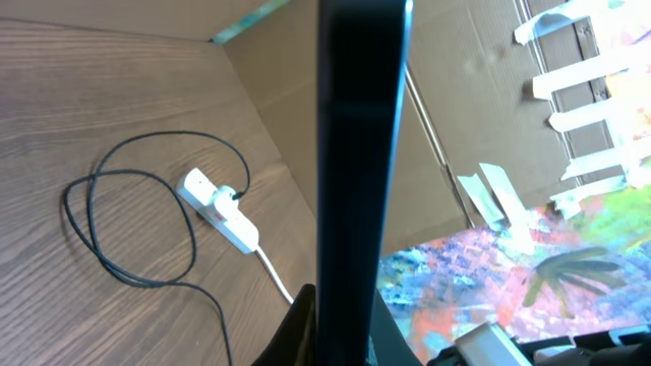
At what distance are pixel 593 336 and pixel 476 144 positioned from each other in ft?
2.417

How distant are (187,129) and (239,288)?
33.7 centimetres

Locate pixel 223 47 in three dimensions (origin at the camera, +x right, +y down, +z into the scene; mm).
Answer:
(-300, -396, 956)

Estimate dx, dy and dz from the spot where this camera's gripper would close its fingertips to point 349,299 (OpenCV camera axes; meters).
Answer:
(0.005, -0.013, -0.037)

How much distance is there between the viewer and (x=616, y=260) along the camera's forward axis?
99.1 cm

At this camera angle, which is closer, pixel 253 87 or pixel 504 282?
pixel 253 87

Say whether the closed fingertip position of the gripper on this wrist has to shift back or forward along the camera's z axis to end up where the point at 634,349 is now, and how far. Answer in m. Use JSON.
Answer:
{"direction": "forward", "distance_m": 0.103}

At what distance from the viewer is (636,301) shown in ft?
3.363

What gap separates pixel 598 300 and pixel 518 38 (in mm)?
863

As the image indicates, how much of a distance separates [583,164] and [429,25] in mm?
567

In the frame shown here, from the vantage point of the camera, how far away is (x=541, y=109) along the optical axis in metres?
0.873

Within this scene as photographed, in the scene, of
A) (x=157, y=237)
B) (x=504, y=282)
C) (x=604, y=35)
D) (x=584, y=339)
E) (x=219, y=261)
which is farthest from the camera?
(x=504, y=282)

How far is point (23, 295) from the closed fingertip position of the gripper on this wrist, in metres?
0.404

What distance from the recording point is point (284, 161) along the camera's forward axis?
104.2 centimetres

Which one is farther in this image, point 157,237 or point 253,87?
point 253,87

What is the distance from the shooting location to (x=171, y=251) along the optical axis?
0.526m

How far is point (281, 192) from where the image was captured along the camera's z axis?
3.084 ft

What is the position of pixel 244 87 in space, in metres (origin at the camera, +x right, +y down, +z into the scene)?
(-0.244, -0.285, 0.986)

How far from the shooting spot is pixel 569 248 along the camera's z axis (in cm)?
100.2

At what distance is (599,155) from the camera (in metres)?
0.887

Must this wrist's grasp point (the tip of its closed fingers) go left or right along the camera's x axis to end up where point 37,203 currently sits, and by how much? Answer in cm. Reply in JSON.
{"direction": "left", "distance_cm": 33.5}

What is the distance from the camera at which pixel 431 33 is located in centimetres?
85.9

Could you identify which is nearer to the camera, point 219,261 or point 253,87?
point 219,261

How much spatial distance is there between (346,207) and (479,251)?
3.735ft

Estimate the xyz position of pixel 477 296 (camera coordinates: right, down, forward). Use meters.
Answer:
(0.511, 0.382, 1.114)

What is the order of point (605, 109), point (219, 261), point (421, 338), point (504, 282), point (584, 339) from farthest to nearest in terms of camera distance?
point (421, 338) → point (504, 282) → point (605, 109) → point (219, 261) → point (584, 339)

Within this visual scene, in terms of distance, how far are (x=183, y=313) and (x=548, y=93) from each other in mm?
977
